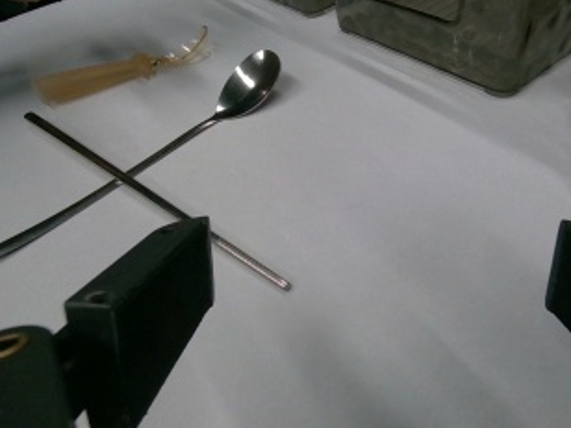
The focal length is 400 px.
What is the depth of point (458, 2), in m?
0.201
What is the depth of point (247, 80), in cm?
24.0
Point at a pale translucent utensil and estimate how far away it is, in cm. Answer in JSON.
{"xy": [67, 86], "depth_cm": 28.6}
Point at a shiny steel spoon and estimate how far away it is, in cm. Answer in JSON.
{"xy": [251, 82], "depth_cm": 24.0}
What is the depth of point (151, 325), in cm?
6.6
